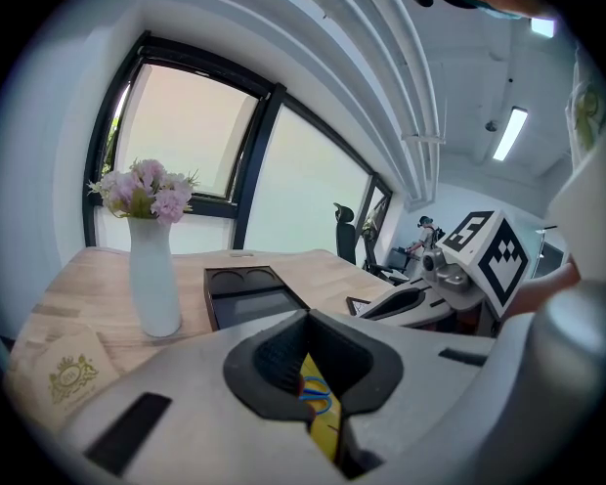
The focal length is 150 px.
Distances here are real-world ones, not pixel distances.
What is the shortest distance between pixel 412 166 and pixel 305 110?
1662 millimetres

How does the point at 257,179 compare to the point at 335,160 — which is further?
the point at 335,160

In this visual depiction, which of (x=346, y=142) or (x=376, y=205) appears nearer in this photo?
(x=346, y=142)

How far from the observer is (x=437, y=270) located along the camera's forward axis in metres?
0.123

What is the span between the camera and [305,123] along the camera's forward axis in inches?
39.48

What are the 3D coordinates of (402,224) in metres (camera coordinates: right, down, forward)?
(2.108, -0.378, 2.778)

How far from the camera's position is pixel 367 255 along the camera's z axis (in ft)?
4.987

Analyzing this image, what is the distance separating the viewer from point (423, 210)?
2732 millimetres

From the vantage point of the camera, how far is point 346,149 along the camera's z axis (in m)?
1.339

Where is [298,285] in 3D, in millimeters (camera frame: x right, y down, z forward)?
(-17, 167, 566)

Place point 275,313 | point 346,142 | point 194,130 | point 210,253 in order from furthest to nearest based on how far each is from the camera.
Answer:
point 346,142 > point 194,130 > point 210,253 > point 275,313

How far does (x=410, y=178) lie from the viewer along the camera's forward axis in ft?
6.666

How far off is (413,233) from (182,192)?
150.45 inches

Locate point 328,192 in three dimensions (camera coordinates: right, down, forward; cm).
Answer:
(26.5, -51.7, 145.4)

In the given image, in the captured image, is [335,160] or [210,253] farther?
[335,160]

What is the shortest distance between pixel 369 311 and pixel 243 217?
0.919 metres

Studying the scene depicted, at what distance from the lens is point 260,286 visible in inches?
14.52

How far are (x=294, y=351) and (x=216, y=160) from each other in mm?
1137

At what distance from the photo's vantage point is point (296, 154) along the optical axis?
106.8 cm

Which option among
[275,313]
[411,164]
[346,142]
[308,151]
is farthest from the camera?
[411,164]

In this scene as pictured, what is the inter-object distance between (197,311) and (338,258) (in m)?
0.904

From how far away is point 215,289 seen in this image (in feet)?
0.977

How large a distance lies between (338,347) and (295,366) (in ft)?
0.125
